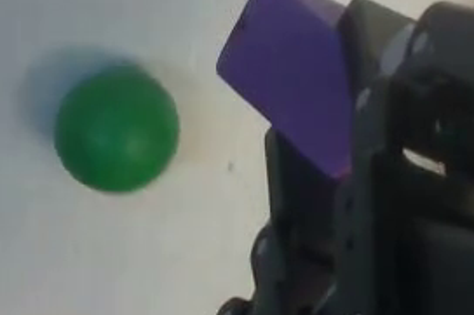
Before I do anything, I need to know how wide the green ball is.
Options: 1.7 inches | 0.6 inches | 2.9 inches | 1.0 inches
1.7 inches
